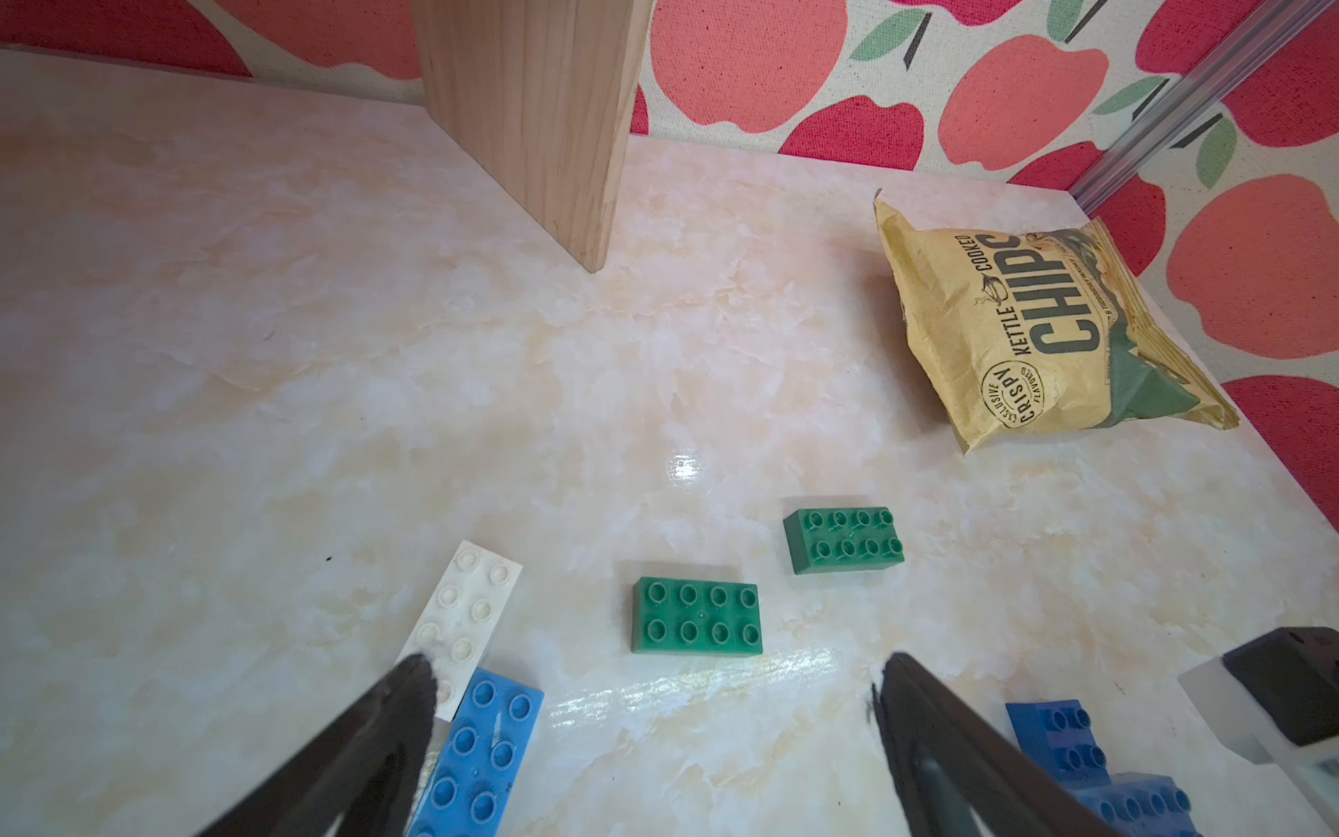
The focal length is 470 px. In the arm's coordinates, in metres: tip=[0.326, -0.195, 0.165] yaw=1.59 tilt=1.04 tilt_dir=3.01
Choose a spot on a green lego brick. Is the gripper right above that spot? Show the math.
Green lego brick: at (690, 617)
Going straight down, the gripper lands at: (582, 700)
Error right in the picture ≈ 0.049 m
Error up in the picture ≈ 0.033 m
Picture right, in the arm's axes = (cos(yaw), sin(yaw)) = (cos(1.59), sin(1.59)) = (-0.019, 1.000)
Picture up, in the arm's axes = (-sin(yaw), cos(yaw)) = (-1.000, -0.019)
Move = error right × picture right + error up × picture up = 0.049 × (-0.019, 1.000) + 0.033 × (-1.000, -0.019) = (-0.034, 0.048) m
Target = tip + move = (0.326, -0.195) + (-0.034, 0.048) = (0.292, -0.147) m
Length of the move = √((-0.034)² + 0.048²) = 0.059 m
Lined up (within 0.02 m)? 0.059 ≥ 0.02, so no
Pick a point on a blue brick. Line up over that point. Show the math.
Blue brick: at (467, 794)
Going straight down, the gripper lands at: (582, 700)
Error right in the picture ≈ -0.044 m
Error up in the picture ≈ -0.031 m
Picture right, in the arm's axes = (cos(yaw), sin(yaw)) = (cos(1.59), sin(1.59)) = (-0.019, 1.000)
Picture up, in the arm's axes = (-sin(yaw), cos(yaw)) = (-1.000, -0.019)
Move = error right × picture right + error up × picture up = -0.044 × (-0.019, 1.000) + (-0.031) × (-1.000, -0.019) = (0.032, -0.043) m
Target = tip + move = (0.326, -0.195) + (0.032, -0.043) = (0.358, -0.238) m
Length of the move = √(0.032² + (-0.043)²) = 0.054 m
Lined up before moving (within 0.02 m)? 0.054 ≥ 0.02, so no
